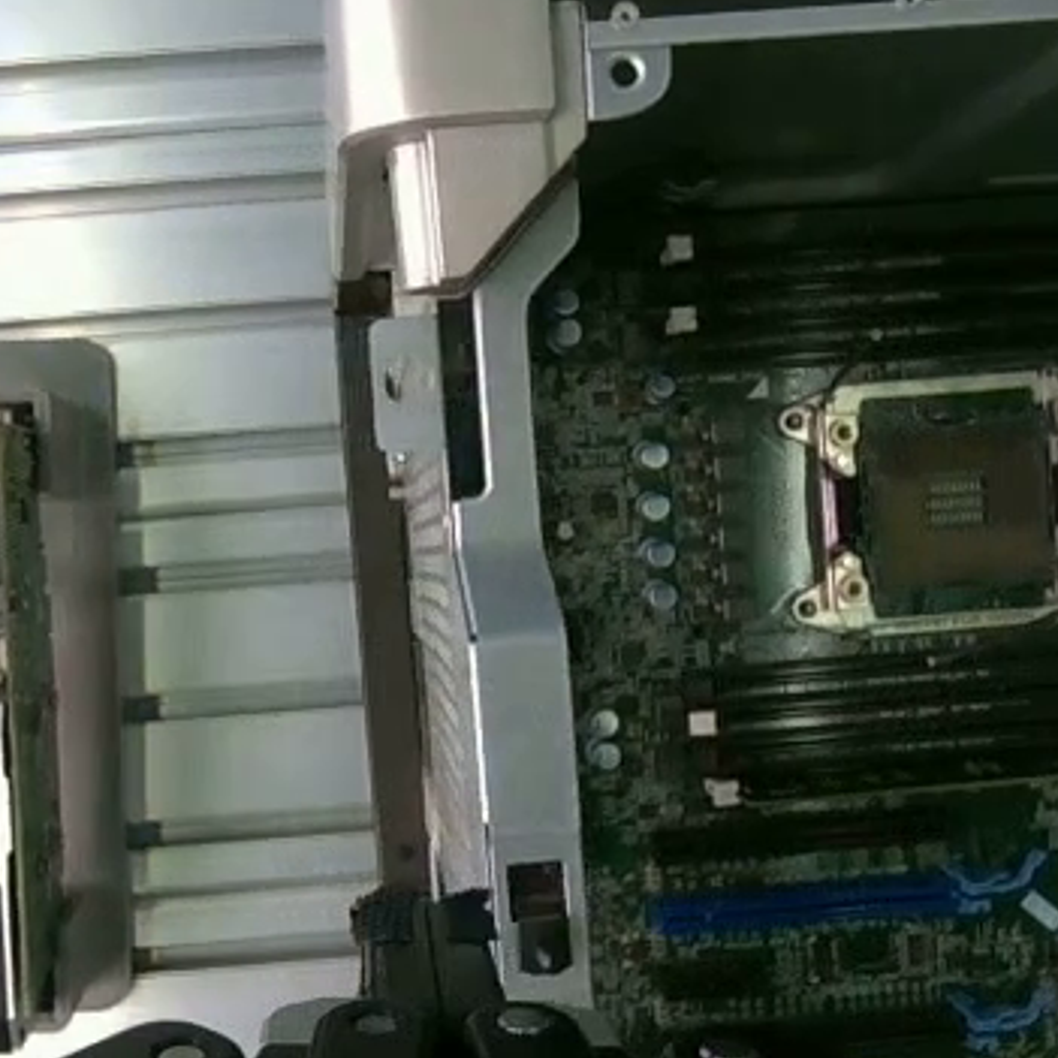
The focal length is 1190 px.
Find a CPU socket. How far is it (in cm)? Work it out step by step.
Position in the image: (947, 483)
Edges: (934, 380), (950, 627)
Span in pixels = √((950 − 934)² + (627 − 380)²) = 248 px
Real span ≈ 7.4 cm
Depth = focal length × real span / span in pixels = 1190 × 7.4 / 248 = 35.5 cm
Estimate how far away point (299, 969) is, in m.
0.375
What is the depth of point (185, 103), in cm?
36.9
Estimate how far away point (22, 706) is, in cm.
29.7
